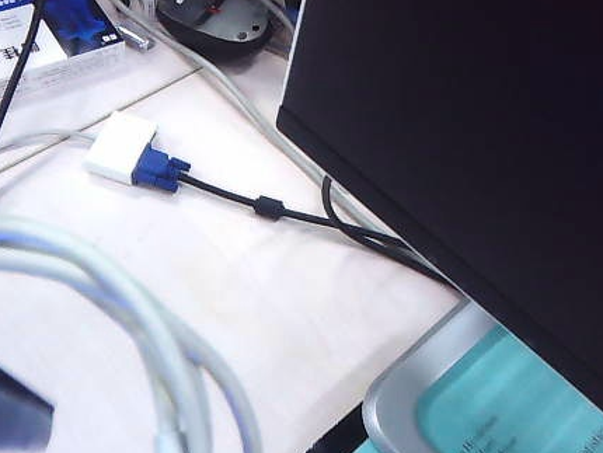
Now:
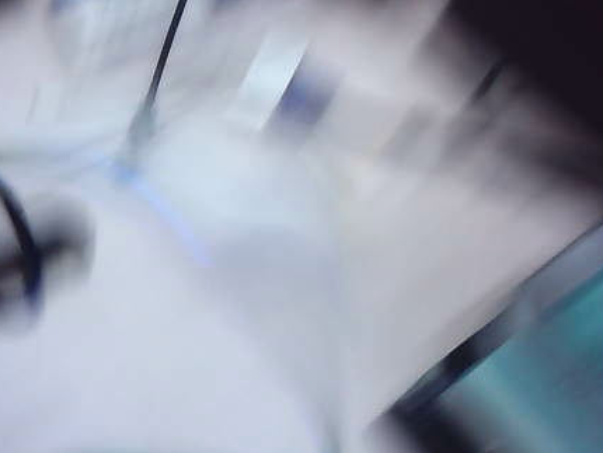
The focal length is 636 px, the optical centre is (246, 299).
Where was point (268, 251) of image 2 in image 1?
hidden
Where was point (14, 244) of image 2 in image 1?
moved
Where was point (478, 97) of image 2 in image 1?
hidden
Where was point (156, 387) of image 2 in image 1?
out of view
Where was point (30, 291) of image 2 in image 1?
moved
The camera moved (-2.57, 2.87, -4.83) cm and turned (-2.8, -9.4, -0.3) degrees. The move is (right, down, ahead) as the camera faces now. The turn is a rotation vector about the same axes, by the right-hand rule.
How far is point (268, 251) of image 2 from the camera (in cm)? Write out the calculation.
In image 1: hidden, so can't triangulate
Estimated depth ≈ 51.7 cm
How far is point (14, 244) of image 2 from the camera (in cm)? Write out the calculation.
In image 1: it moved, so can't triangulate
Estimated depth ≈ 19.0 cm
